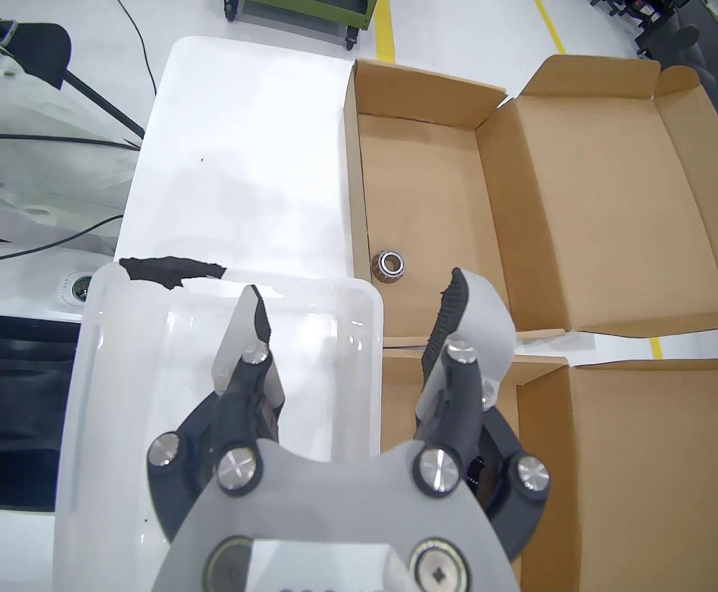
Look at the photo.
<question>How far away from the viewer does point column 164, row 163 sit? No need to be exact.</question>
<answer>approximately 11 in</answer>
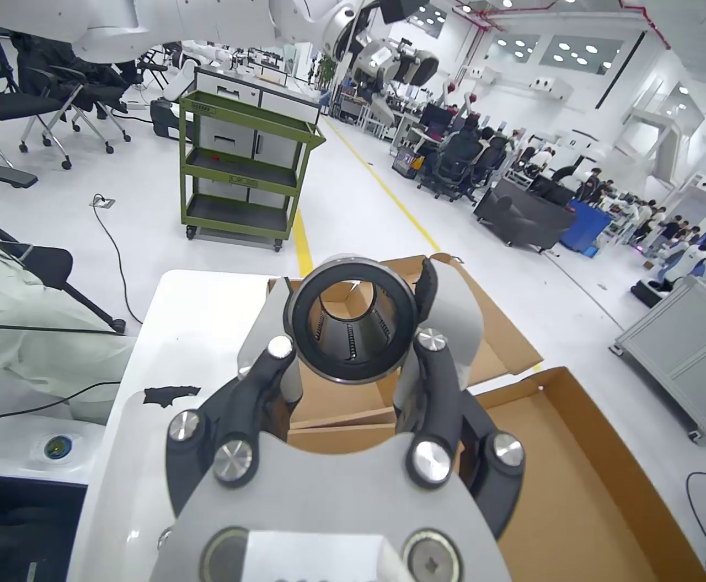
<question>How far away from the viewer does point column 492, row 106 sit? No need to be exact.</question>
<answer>approximately 243 in</answer>
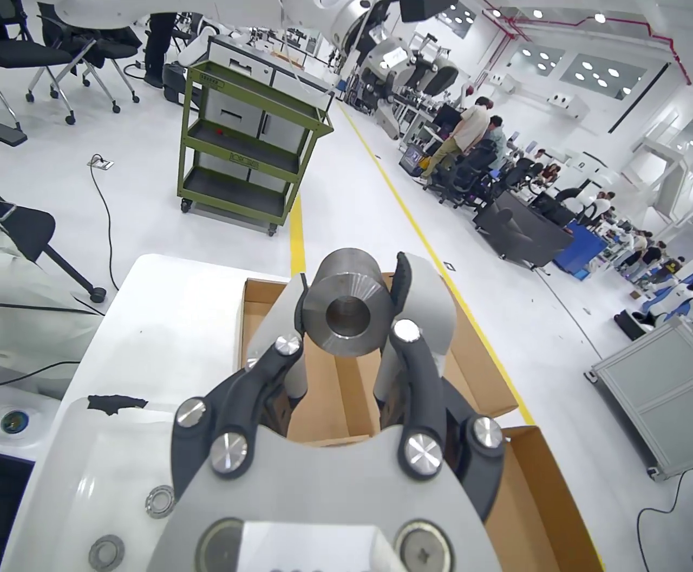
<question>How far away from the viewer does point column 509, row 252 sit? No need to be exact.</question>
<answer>approximately 120 in</answer>
